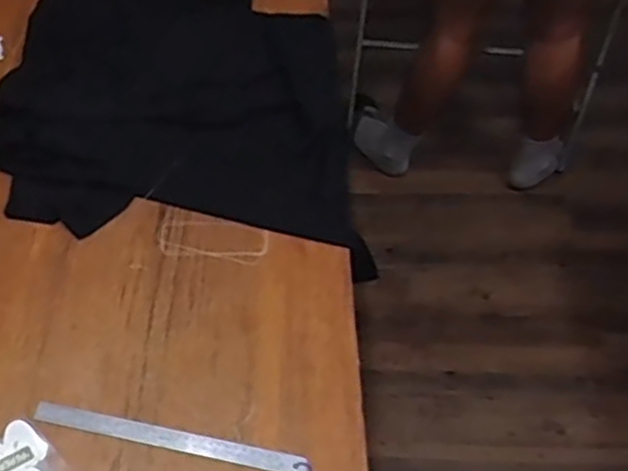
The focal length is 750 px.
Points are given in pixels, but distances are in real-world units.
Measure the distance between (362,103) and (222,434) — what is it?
5.283ft

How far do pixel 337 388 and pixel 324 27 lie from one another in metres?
0.745

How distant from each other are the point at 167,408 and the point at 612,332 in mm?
1463

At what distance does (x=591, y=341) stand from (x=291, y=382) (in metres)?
1.289

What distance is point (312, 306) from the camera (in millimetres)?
990

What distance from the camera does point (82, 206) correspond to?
110.2 cm

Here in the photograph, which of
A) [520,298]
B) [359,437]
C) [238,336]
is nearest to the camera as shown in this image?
[359,437]

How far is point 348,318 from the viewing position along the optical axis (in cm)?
97.6

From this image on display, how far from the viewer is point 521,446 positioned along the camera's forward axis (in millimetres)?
1783

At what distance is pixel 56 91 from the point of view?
118.3 cm

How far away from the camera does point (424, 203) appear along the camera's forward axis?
224.3 cm

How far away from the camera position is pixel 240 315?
0.985 metres

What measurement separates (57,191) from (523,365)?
127.9cm

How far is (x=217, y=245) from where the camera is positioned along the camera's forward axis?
41.62 inches

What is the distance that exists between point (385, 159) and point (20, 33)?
1.187 m

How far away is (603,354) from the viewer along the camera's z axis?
1948mm

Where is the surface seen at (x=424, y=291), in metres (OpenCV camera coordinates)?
(0.276, 0.149, 1.990)

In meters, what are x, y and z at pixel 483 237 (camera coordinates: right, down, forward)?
(0.457, 0.015, 2.178)

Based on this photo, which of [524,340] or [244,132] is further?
[524,340]

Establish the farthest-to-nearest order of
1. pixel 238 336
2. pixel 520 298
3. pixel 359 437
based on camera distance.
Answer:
pixel 520 298 > pixel 238 336 > pixel 359 437

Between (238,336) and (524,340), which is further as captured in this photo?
(524,340)

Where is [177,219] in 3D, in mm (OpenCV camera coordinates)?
(-198, -22, 1072)
